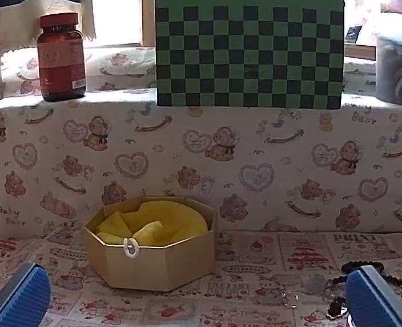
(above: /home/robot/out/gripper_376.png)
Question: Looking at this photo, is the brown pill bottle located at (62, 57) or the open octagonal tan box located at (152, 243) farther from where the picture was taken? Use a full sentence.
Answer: Between the brown pill bottle located at (62, 57) and the open octagonal tan box located at (152, 243), the more distant from the lens is the brown pill bottle.

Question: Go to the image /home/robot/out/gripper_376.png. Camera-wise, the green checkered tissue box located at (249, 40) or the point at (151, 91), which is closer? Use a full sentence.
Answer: The nearer to the camera, of the green checkered tissue box located at (249, 40) and the point at (151, 91), is the green checkered tissue box located at (249, 40).

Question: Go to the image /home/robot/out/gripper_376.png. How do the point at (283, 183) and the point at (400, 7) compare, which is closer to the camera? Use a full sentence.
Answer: Between the point at (283, 183) and the point at (400, 7), the one more in the foreground is the point at (283, 183).

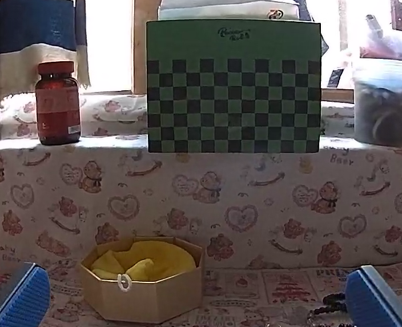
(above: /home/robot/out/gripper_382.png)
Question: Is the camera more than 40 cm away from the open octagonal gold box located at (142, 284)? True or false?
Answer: False

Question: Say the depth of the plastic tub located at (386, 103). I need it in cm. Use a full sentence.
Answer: The image puts the plastic tub located at (386, 103) at a depth of 37 cm.

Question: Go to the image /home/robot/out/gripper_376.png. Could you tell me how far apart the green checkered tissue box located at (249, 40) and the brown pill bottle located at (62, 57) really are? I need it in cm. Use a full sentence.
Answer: Between the green checkered tissue box located at (249, 40) and the brown pill bottle located at (62, 57), the distance is 21 cm.

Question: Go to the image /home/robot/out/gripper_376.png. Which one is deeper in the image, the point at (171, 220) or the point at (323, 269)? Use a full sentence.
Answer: Of the point at (323, 269) and the point at (171, 220), the more distant from the viewpoint is the point at (171, 220).

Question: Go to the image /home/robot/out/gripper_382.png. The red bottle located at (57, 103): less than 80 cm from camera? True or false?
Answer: True

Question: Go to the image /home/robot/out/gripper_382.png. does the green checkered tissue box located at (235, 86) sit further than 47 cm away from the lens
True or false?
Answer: False

